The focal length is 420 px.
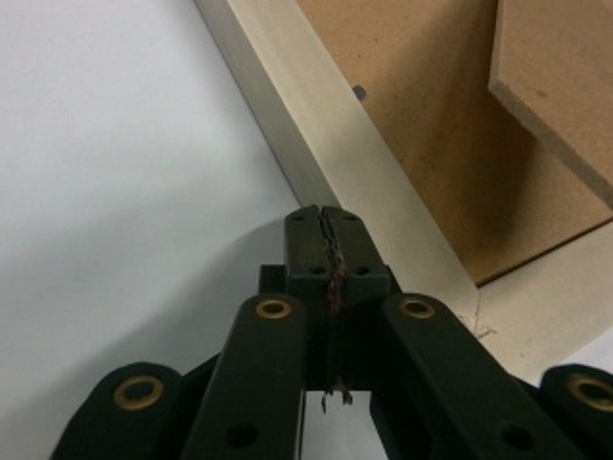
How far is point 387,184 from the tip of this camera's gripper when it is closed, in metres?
0.034

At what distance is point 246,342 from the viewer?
6.5 centimetres

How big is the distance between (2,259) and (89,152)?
4.2 cm

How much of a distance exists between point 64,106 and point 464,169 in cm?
15.7

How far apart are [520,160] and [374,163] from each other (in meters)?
0.099

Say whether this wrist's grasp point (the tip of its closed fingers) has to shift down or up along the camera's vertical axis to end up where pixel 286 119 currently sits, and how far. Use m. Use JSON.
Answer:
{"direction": "up", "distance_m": 0.041}

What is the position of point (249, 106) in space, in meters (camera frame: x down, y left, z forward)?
(-0.046, 0.021, 0.156)

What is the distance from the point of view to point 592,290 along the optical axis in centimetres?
15.9

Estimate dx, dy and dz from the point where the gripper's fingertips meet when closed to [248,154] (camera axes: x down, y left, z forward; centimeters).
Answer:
(-3.5, 2.4, 3.5)

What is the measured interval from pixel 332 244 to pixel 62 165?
9.3cm

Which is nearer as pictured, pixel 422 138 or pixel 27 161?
pixel 27 161

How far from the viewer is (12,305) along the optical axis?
108mm

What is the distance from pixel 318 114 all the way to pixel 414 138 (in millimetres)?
65

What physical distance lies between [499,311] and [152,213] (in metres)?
0.113

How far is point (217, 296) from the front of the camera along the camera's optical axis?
12.8 centimetres

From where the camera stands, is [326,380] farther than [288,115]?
No

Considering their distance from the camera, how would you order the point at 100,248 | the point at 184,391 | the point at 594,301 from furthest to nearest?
the point at 594,301
the point at 100,248
the point at 184,391

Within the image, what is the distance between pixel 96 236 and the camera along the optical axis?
123 mm

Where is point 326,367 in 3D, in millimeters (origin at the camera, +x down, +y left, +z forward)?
(27, -4, 82)

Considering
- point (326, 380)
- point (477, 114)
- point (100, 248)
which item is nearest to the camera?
point (326, 380)

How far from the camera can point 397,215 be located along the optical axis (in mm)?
125

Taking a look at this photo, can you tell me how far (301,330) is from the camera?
0.068 metres

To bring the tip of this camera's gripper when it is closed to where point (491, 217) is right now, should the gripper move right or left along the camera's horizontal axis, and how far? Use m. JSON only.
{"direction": "right", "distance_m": 0.073}

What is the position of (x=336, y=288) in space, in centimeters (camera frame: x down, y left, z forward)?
(1.1, -0.6, 8.1)

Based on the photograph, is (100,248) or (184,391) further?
(100,248)

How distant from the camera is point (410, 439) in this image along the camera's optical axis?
0.068 metres

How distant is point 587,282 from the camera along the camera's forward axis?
160mm
